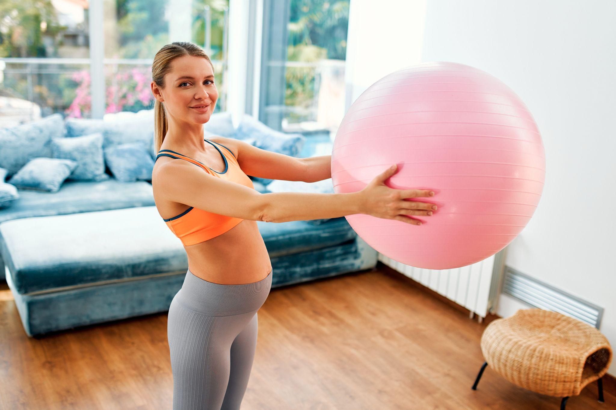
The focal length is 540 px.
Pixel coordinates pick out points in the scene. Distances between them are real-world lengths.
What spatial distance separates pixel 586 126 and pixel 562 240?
572 mm

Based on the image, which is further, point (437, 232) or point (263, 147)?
point (263, 147)

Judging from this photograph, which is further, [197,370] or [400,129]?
[197,370]

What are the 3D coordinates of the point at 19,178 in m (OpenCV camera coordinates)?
(-1.87, -0.17, 3.51)

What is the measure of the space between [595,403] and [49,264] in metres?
2.63

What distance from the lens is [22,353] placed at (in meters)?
2.58

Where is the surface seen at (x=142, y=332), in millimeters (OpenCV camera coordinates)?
(-875, 671, 2850)

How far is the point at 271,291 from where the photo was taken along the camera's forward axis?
3.37 metres

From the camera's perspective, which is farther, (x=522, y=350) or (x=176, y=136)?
(x=522, y=350)

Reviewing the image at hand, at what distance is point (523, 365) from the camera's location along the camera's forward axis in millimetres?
2232

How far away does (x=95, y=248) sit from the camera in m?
2.75

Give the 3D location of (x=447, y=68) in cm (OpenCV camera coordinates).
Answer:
(30, -29, 115)

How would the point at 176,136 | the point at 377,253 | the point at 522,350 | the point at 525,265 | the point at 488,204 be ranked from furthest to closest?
the point at 377,253 → the point at 525,265 → the point at 522,350 → the point at 176,136 → the point at 488,204

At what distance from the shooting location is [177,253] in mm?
2889

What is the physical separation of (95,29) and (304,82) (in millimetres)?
1687

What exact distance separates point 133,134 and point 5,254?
1.51 meters

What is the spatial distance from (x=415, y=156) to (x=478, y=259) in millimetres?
332

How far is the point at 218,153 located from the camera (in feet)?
4.83

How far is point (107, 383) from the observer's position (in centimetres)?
240

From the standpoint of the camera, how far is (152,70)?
1.32 metres

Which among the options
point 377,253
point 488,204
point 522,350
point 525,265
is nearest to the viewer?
point 488,204

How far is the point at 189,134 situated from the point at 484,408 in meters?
1.83

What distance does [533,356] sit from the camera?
2.22 meters
